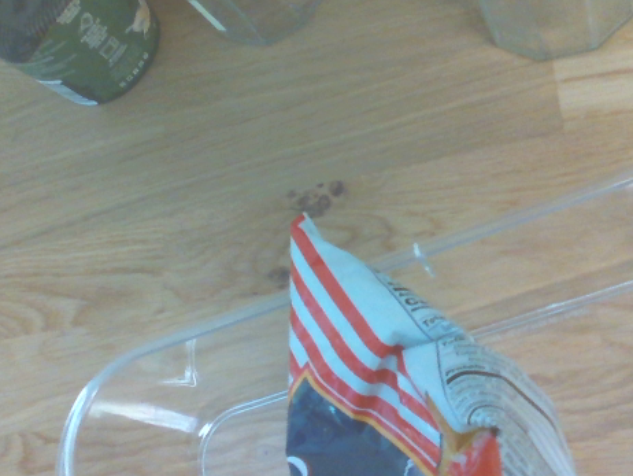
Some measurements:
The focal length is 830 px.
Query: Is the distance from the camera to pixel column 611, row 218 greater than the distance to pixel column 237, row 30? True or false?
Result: false
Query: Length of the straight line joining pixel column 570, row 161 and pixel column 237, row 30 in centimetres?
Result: ~17.5 cm
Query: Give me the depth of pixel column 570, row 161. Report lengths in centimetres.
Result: ~35.5 cm
